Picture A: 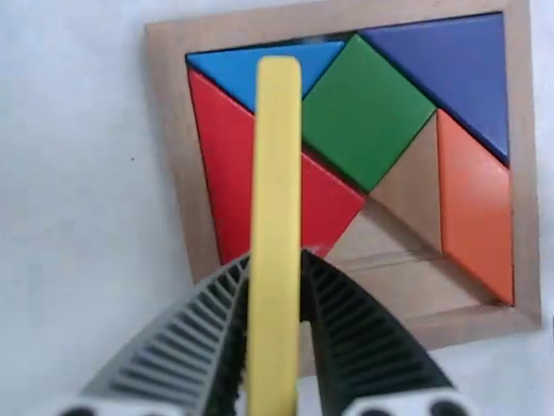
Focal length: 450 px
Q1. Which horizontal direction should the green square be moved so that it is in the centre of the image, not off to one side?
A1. left

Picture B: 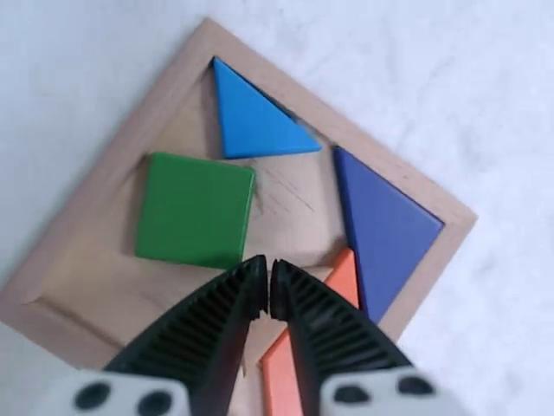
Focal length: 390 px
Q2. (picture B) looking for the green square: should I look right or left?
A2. left

